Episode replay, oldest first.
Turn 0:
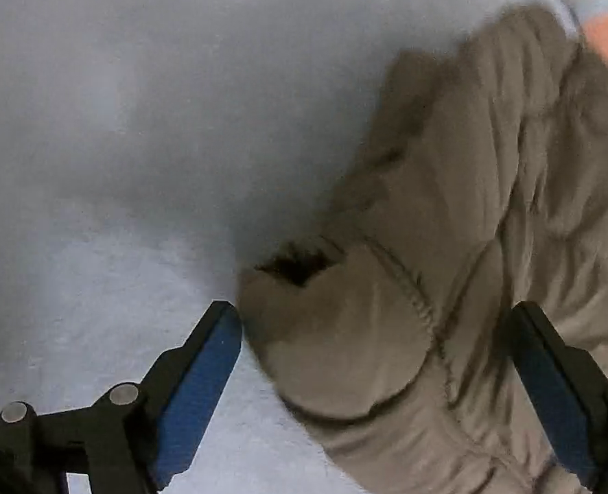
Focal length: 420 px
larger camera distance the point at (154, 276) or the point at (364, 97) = The point at (364, 97)
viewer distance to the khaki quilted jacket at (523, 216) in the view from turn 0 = 15.2cm
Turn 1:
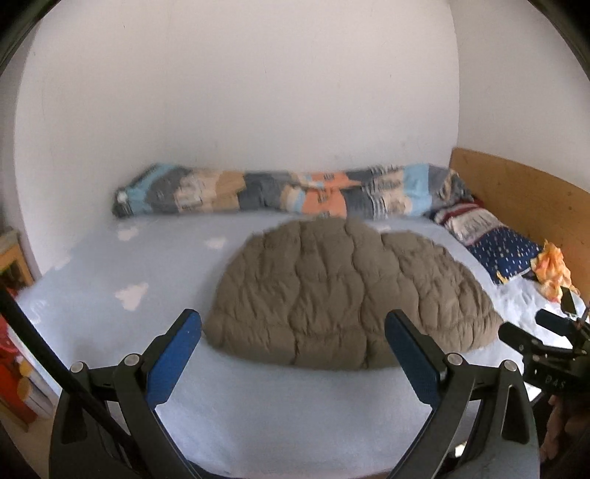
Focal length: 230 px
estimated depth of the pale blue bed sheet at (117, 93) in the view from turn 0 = 16.1cm
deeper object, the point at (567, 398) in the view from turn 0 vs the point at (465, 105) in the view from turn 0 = The point at (465, 105) in the view from turn 0
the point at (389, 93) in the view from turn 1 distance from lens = 105.7cm
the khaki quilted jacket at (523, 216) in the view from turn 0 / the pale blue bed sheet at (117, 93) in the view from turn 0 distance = 17.7cm
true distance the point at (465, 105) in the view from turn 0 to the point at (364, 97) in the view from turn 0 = 9.1cm
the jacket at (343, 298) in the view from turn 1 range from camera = 30.6cm
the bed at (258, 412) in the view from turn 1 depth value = 23.4cm
